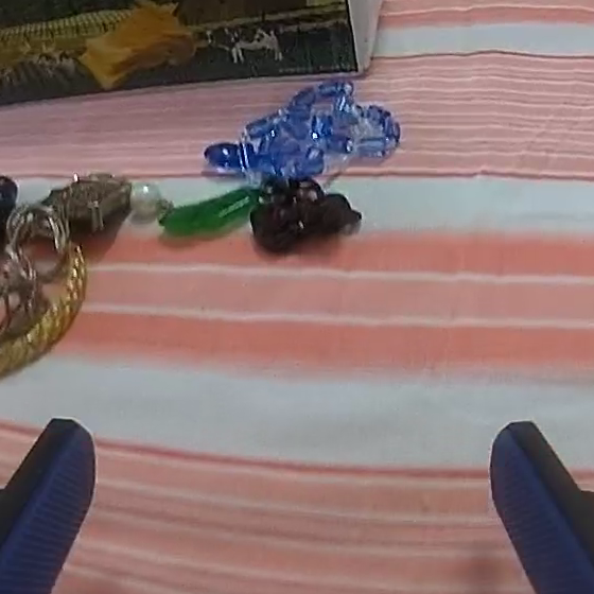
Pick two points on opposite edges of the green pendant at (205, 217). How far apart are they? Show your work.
Actual size ≈ 3.2 cm
Edge pixels: (162, 230), (256, 202)
Size in the image = √((256 - 162)² + (230 - 202)²) = 98 px
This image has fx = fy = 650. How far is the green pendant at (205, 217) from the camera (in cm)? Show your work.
Distance from the camera = focal length × actual size / size in the image = 650 × 3.2 / 98 = 21.2 cm
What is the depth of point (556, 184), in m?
0.20
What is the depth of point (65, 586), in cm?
13.3
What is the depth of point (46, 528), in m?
0.09
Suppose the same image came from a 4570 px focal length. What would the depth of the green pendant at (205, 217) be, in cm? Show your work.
Distance from the camera = focal length × actual size / size in the image = 4570 × 3.2 / 98 = 149.2 cm
